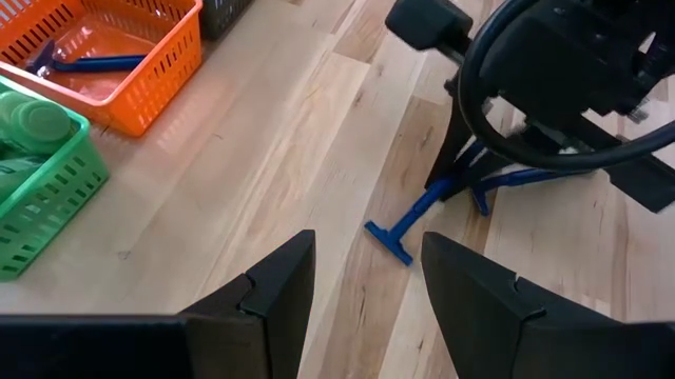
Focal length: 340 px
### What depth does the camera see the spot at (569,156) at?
16.5 centimeters

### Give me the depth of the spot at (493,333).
6.7 centimeters

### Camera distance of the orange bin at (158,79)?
24.7 centimeters

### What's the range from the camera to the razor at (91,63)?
27.9 centimeters

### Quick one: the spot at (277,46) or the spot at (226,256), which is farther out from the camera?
the spot at (277,46)

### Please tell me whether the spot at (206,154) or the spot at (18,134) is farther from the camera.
the spot at (206,154)

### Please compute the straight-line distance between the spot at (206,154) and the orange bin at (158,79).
6.2 centimeters

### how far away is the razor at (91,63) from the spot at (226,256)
20.4 centimeters

